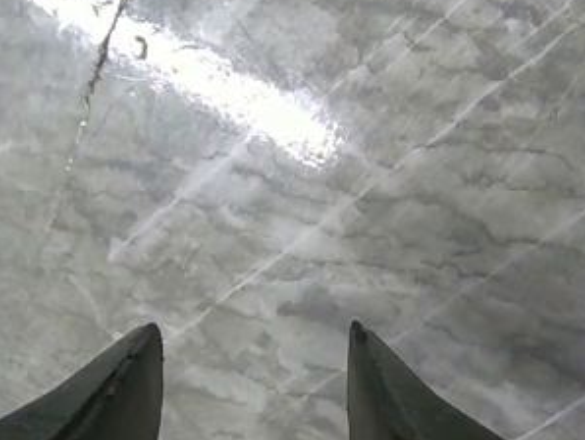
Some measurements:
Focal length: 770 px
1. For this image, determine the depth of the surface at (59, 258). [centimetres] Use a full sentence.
From the viewpoint of this photo, the surface at (59, 258) is 22.4 cm away.
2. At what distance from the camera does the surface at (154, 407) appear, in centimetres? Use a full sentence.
Relative to the camera, the surface at (154, 407) sits at a depth of 13.9 cm.
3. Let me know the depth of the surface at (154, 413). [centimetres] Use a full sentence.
The surface at (154, 413) is at a depth of 13.9 cm.
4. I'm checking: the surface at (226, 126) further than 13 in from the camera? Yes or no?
No.
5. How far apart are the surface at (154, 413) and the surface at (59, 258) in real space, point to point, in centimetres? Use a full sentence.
Taking depth into account, the surface at (154, 413) and the surface at (59, 258) are 9.8 cm apart.
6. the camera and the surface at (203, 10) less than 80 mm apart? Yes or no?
No.
